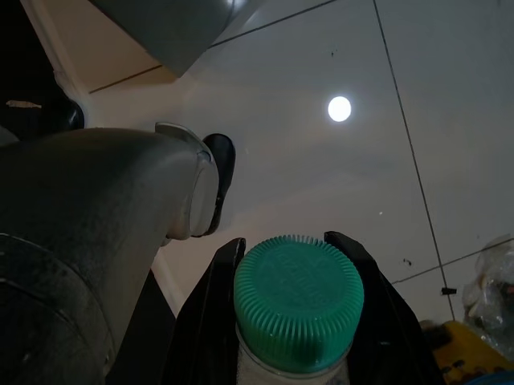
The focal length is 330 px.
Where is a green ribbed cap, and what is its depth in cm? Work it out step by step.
Location: (299, 292)
Edges: (234, 304), (362, 304)
Size in the image = 362 − 234 = 128 px
True size ≈ 2.6 cm
Depth = focal length × true size / size in the image = 330 × 2.6 / 128 = 6.7 cm
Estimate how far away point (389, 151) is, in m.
0.633
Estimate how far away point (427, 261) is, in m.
0.675
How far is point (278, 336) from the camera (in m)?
0.061
